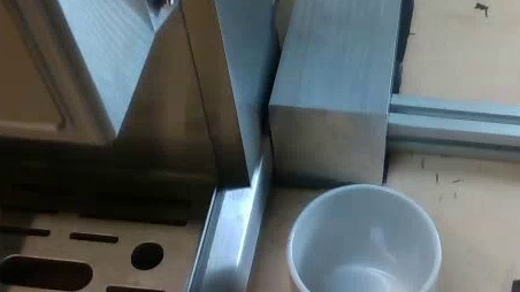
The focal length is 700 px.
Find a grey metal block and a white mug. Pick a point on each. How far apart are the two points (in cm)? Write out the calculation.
Grey metal block: pixel (329, 102), depth ~ 44.6 cm
White mug: pixel (365, 245), depth ~ 43.3 cm
Difference across the image ~ 9.2 cm
Depth difference = 44.6 - 43.3 = 1.3 cm
Distance = sqrt(difference across the image**2 + depth difference**2) = sqrt(9.2**2 + 1.3**2) = 9.3 cm
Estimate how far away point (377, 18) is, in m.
0.490
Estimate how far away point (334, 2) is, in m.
0.499
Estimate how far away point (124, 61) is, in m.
0.244
